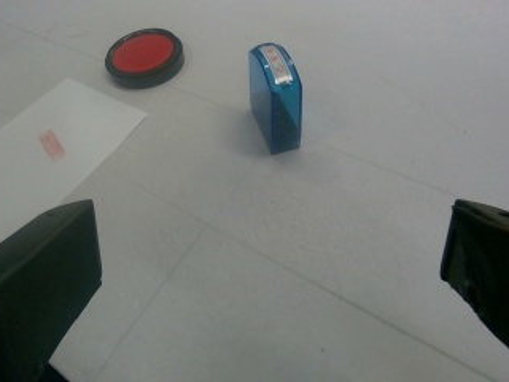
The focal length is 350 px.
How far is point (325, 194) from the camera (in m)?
0.218
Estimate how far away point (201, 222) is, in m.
0.216
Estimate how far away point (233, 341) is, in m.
0.176
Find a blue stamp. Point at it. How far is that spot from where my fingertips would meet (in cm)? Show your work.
Where the fingertips would meet: pixel (265, 210), depth: about 11.2 cm
Blue stamp: pixel (275, 97), depth: about 20.6 cm
Forward = object depth - fingertip depth = 20.6 - 11.2 = 9.4 cm
Right of the fingertips: about 1.4 cm
Down from the fingertips: about -6.2 cm
Distance = sqrt(forward^2 + right^2 + down^2) = sqrt(9.4^2 + 1.4^2 + (-6.2)^2) = 11.3 cm
